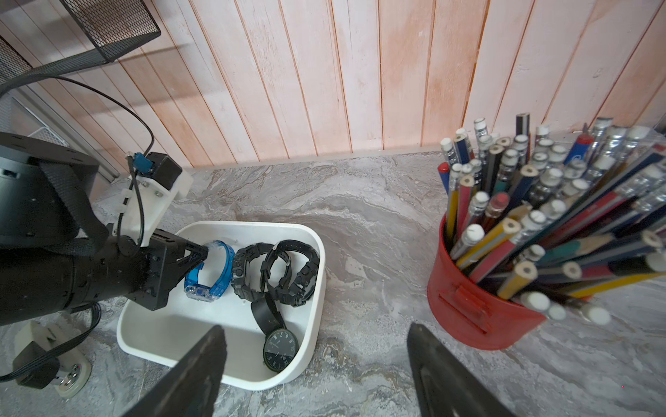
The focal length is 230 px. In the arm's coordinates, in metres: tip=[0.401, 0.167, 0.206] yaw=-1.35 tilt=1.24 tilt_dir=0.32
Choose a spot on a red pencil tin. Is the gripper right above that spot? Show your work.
Red pencil tin: pixel (468, 307)
Spot straight below the gripper: (370, 403)
Gap right in the image: about 0.092 m
Gap up in the image: about 0.045 m
Image right, in the arm's axes = (cos(yaw), sin(yaw)) = (cos(-1.35), sin(-1.35)) = (0.219, -0.976)
Image up, in the arm's axes = (-sin(yaw), cos(yaw)) = (0.976, 0.219)
Move = gap right * image right + gap up * image up = 0.092 * (0.219, -0.976) + 0.045 * (0.976, 0.219) = (0.064, -0.080) m
New position = tip + move = (0.401, 0.167) + (0.064, -0.080) = (0.465, 0.087) m
Length of the move = sqrt(0.064^2 + (-0.080)^2) = 0.102 m
Lined up (within 0.02 m)? 0.102 >= 0.02, so no
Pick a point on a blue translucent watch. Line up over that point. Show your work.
Blue translucent watch: pixel (221, 278)
Spot straight below the gripper: (370, 403)
Gap right in the image: about -0.178 m
Gap up in the image: about 0.121 m
Image right, in the arm's axes = (cos(yaw), sin(yaw)) = (cos(-1.35), sin(-1.35)) = (0.219, -0.976)
Image up, in the arm's axes = (-sin(yaw), cos(yaw)) = (0.976, 0.219)
Move = gap right * image right + gap up * image up = -0.178 * (0.219, -0.976) + 0.121 * (0.976, 0.219) = (0.079, 0.200) m
New position = tip + move = (0.401, 0.167) + (0.079, 0.200) = (0.480, 0.367) m
Length of the move = sqrt(0.079^2 + 0.200^2) = 0.215 m
Lined up before moving (within 0.02 m)? 0.215 >= 0.02, so no
